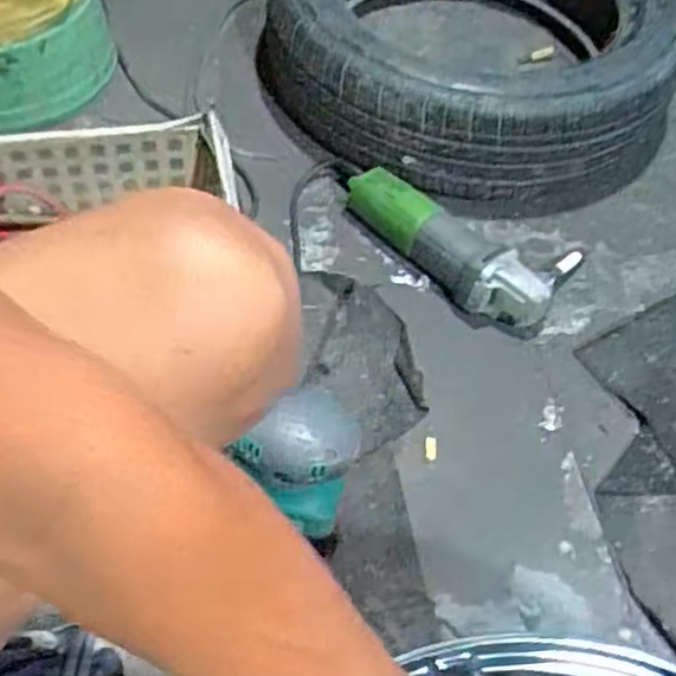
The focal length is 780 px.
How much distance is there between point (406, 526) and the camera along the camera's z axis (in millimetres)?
678

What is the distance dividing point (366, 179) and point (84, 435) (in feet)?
2.243

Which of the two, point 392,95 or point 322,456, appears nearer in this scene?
point 322,456

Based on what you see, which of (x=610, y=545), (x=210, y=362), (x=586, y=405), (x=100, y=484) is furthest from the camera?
(x=586, y=405)

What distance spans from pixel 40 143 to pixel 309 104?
1.078 feet

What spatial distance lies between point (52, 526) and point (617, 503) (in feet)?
1.954

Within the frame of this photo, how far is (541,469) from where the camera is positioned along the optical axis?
0.719m

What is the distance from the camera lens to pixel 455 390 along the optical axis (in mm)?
752

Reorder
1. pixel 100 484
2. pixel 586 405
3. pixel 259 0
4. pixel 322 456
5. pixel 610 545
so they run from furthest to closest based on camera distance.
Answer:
pixel 259 0
pixel 586 405
pixel 610 545
pixel 322 456
pixel 100 484

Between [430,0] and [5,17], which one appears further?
[430,0]

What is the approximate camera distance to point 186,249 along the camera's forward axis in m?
0.292

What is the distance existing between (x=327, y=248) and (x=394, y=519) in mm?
313

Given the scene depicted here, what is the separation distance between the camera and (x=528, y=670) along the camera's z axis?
1.437 feet

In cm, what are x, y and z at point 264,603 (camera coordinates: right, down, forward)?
(-2.4, 8.7, 26.2)

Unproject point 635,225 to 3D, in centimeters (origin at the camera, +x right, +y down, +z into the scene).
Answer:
(34.7, -13.2, 90.7)

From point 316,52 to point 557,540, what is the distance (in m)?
0.563

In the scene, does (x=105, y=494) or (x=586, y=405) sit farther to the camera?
(x=586, y=405)

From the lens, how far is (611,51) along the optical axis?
839mm

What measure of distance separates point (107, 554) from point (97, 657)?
379mm

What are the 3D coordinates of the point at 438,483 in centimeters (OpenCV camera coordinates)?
(8.9, 12.9, 70.4)

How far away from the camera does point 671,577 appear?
66.6 cm

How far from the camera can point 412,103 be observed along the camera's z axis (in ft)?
2.600

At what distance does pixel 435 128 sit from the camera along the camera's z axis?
2.650ft
